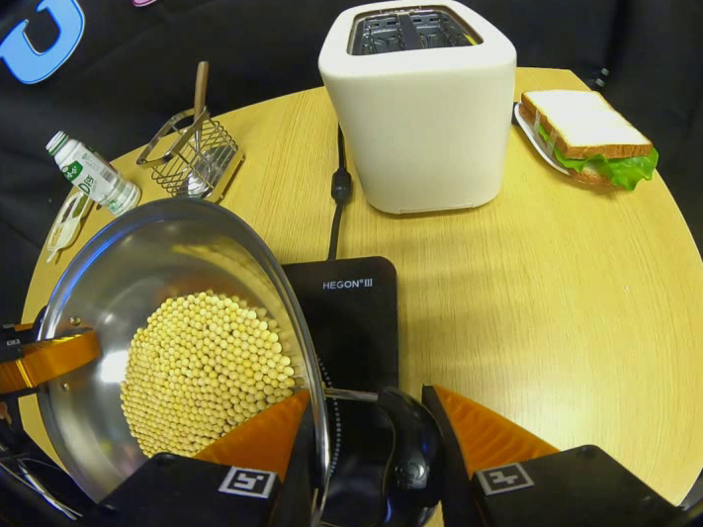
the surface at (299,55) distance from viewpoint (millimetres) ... 481
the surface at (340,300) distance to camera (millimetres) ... 204
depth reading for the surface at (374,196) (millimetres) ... 250
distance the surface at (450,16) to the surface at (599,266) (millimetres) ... 255
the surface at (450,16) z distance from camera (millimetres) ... 168
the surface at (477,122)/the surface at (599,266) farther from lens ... surface at (599,266)
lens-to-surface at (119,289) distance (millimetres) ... 209
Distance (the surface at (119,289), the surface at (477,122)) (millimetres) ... 294
